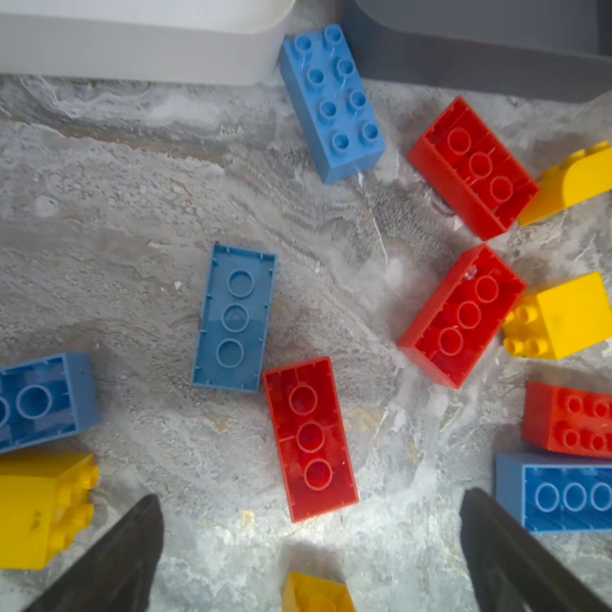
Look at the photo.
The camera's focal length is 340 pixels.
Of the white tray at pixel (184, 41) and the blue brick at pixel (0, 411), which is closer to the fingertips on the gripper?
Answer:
The blue brick
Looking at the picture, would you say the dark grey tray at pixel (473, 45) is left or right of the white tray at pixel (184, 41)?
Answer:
Right
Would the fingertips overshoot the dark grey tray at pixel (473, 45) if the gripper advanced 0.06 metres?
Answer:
Nope
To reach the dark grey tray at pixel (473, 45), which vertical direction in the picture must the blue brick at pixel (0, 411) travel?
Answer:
Up
